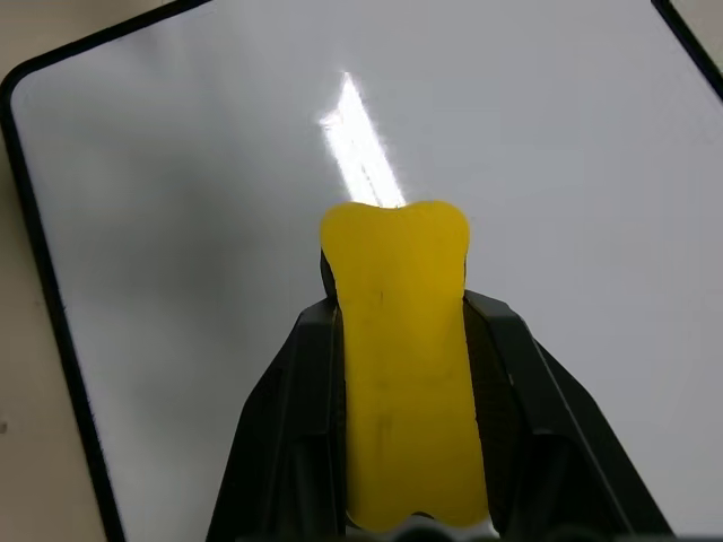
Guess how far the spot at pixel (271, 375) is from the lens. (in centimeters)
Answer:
7.0 centimeters
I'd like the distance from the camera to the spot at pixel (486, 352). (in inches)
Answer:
3.0 inches
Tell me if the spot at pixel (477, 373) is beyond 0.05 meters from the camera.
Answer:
Yes
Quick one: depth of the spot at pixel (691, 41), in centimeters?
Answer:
16.1 centimeters
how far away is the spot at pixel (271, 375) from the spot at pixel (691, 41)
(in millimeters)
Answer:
192 millimeters
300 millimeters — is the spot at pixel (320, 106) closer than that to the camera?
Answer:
Yes
